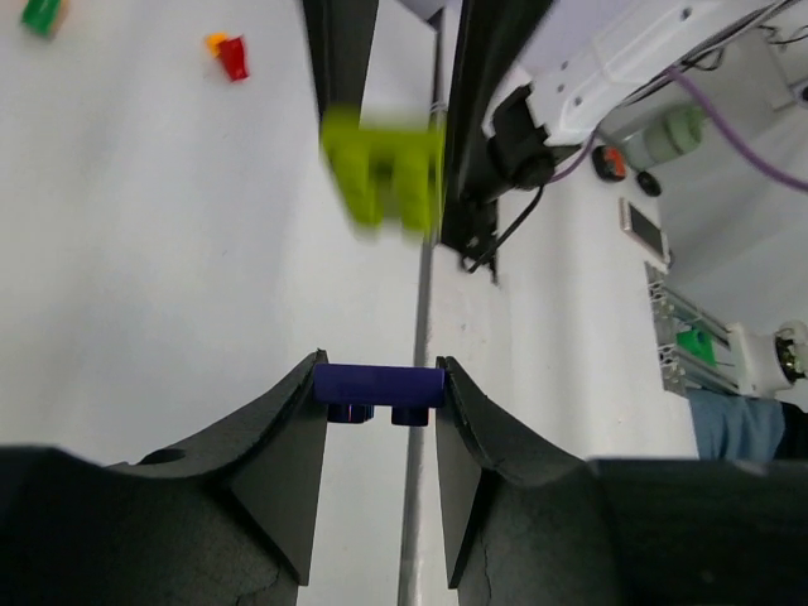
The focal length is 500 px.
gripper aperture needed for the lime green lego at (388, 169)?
2.8 cm
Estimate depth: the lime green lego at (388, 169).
12.5 cm
